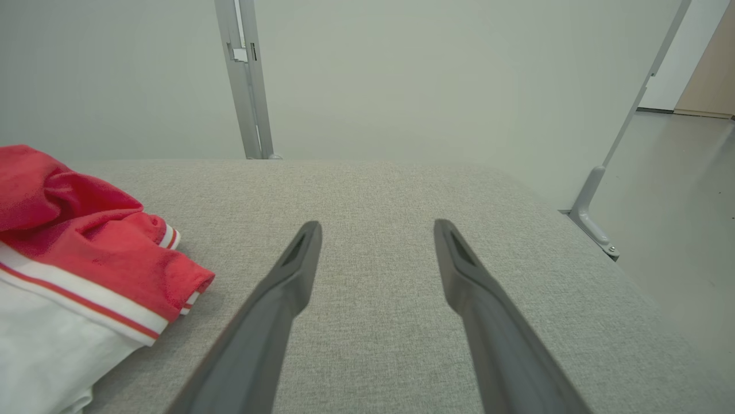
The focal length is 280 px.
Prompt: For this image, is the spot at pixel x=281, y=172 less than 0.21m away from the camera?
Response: No

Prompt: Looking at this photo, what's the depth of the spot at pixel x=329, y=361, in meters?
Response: 0.185m

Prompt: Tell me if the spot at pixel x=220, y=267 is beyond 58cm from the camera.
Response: No

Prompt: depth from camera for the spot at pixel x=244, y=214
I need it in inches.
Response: 11.9in

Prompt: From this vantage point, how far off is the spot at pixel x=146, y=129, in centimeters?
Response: 68.4cm

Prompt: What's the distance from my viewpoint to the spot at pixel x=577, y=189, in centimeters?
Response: 87.1cm

